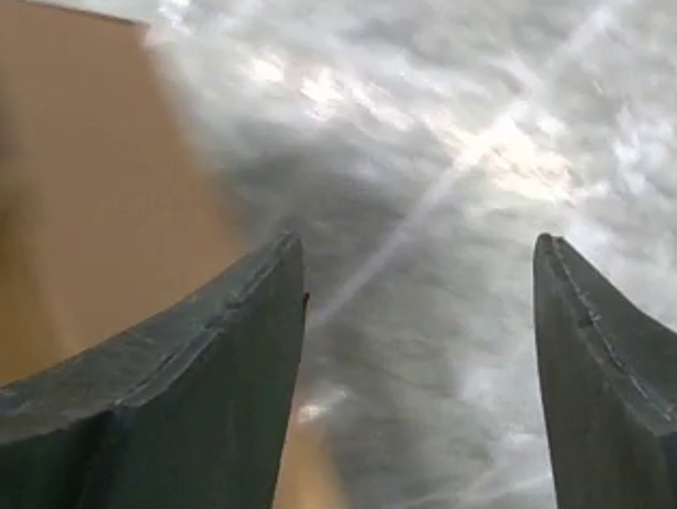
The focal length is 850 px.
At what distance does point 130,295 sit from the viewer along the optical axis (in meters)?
0.206

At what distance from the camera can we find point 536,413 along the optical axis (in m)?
0.255

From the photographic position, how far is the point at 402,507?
26.7 centimetres

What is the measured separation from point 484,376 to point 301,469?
0.077 m

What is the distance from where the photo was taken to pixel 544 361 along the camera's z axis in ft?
0.440

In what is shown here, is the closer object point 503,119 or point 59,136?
point 59,136

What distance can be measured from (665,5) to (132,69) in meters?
0.163

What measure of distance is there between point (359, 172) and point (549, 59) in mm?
73

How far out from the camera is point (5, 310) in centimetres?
29.8

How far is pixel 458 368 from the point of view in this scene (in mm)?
265

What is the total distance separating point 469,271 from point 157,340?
0.582ft

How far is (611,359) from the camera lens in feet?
0.293

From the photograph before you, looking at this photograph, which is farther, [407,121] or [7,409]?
[407,121]

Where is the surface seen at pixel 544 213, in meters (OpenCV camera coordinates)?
(0.065, -0.013, 0.260)

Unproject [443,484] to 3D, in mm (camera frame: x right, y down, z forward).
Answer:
(32, 69, 263)

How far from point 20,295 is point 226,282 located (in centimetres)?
20.2

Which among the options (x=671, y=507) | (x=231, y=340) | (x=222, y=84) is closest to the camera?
(x=671, y=507)

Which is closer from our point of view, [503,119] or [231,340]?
[231,340]

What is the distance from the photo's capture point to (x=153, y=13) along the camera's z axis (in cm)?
32.5

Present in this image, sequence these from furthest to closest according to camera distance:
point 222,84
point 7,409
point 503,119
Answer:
point 222,84
point 503,119
point 7,409

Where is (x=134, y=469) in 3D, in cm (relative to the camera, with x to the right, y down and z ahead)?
(-1.7, 1.8, 7.6)

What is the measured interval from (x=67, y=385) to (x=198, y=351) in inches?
0.56

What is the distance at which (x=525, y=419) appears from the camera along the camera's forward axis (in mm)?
255
